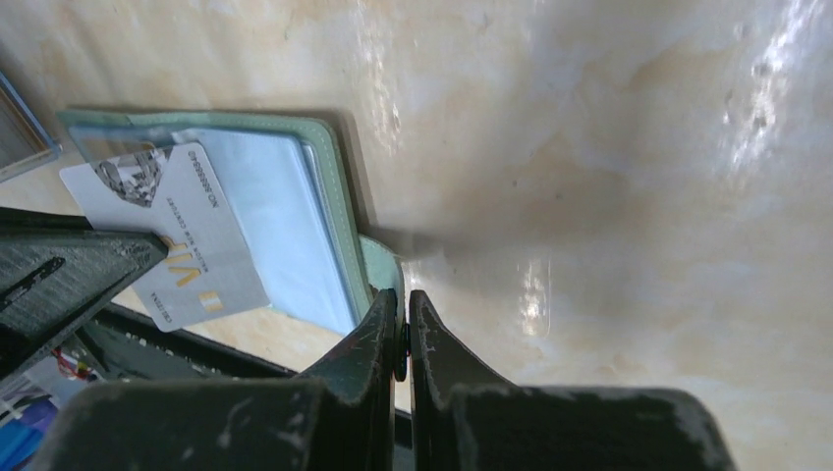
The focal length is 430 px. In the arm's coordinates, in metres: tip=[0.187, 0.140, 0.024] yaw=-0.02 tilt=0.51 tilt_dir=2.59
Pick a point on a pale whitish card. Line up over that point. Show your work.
Pale whitish card: pixel (145, 191)
Going straight down, the gripper lands at: (421, 274)
Offset right in the image ≈ -0.113 m
Offset up in the image ≈ 0.019 m
Image right, in the arm's axes = (cos(yaw), sin(yaw)) = (cos(-0.02), sin(-0.02)) = (1.000, -0.020)
Image up, in the arm's axes = (-sin(yaw), cos(yaw)) = (0.020, 1.000)
Move = offset right × image right + offset up × image up = -0.113 × (1.000, -0.020) + 0.019 × (0.020, 1.000) = (-0.113, 0.021) m
Target = tip + move = (0.187, 0.140) + (-0.113, 0.021) = (0.074, 0.161) m
Length of the move = √((-0.113)² + 0.021²) = 0.115 m
Lined up before the move (within 0.02 m)? 0.115 ≥ 0.02, so no
